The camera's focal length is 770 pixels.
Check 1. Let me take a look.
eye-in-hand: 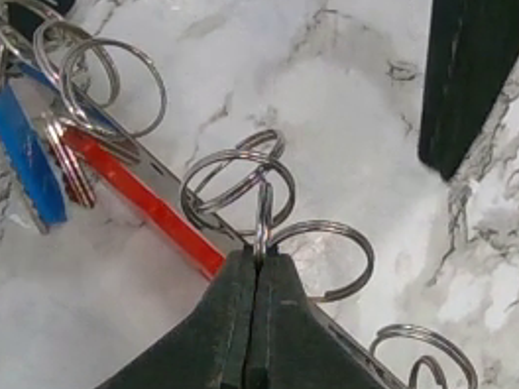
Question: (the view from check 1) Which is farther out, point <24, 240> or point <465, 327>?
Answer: Point <465, 327> is more distant.

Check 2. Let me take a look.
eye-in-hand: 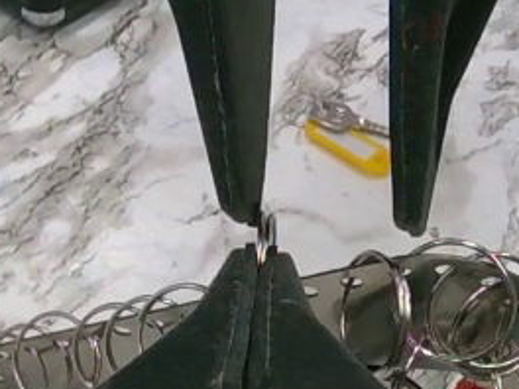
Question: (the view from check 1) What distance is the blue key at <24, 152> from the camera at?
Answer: Maybe 21.4 cm.

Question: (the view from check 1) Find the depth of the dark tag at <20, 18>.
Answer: Estimated at 22.9 cm.

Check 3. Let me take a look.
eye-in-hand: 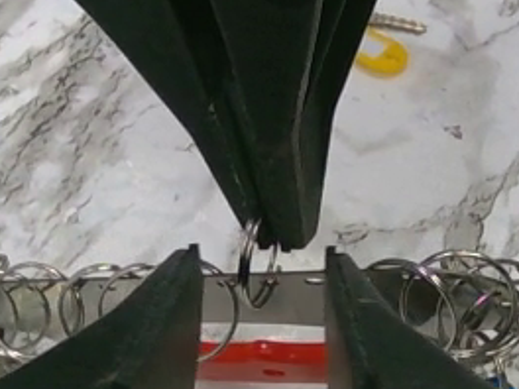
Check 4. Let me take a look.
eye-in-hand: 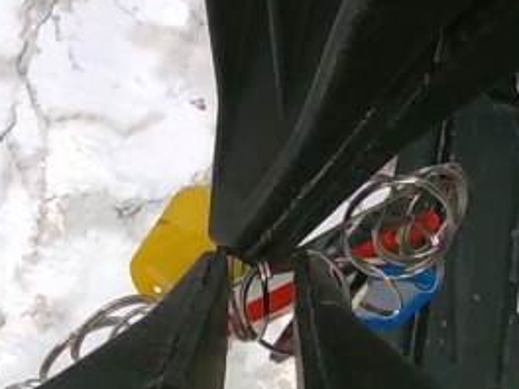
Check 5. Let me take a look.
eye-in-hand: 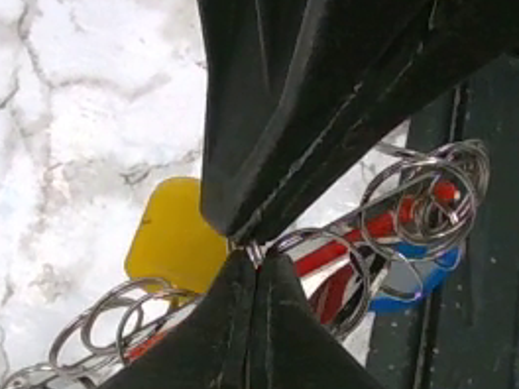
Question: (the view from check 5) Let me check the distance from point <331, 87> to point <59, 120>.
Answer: The distance is about 27.4 cm.

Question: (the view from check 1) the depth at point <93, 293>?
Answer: I'd estimate 23.3 cm.

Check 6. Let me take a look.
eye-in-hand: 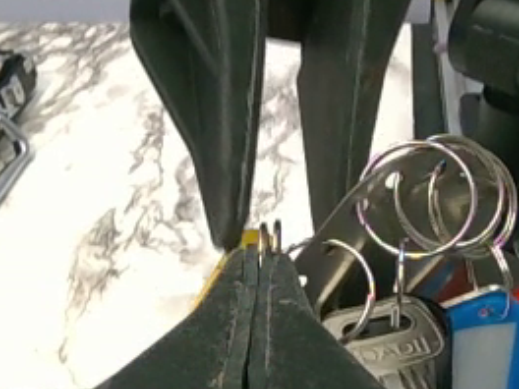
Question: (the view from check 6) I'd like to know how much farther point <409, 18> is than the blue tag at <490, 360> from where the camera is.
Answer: Something like 61.9 cm.

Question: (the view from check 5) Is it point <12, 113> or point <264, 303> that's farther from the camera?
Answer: Point <12, 113> is farther.

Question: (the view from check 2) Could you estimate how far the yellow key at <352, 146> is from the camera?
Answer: Roughly 37.5 cm.

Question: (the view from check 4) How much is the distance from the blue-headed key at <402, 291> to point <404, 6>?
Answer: Approximately 11.6 cm.

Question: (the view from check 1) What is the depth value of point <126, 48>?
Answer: Somewhere near 24.8 cm.

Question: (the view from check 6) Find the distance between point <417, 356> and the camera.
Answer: Estimated at 15.8 cm.

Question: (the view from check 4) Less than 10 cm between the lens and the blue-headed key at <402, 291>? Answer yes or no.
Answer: no

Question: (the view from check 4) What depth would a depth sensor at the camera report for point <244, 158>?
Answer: I'd estimate 14.0 cm.

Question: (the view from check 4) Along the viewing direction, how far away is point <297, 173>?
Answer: It's about 12.6 cm away.

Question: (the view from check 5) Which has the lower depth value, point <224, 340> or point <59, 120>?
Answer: Point <224, 340> is closer to the camera.

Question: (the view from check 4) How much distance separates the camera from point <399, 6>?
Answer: That's 9.6 cm.

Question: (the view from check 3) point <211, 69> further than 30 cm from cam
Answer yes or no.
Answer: no

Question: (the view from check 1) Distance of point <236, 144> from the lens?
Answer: Close to 25.8 cm.

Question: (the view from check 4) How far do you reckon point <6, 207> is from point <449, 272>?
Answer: Roughly 21.7 cm in a straight line.

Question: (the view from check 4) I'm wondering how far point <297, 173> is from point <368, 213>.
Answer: It comes to 6.6 cm.

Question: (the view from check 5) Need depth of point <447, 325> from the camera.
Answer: Depth: 36.3 cm.

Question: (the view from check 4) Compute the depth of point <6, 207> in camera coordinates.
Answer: Point <6, 207> sits about 35.2 cm away.

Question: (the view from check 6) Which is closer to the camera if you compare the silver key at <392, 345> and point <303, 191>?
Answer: Looks like the silver key at <392, 345>.

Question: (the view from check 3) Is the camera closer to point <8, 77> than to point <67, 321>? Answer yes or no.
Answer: no

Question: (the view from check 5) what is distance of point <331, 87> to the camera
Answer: The camera is 10.5 cm from point <331, 87>.

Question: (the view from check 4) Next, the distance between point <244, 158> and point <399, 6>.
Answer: About 5.1 cm apart.

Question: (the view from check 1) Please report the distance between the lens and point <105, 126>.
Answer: Close to 22.5 cm.

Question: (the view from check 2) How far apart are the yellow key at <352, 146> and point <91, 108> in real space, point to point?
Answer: I'd say 12.7 cm.

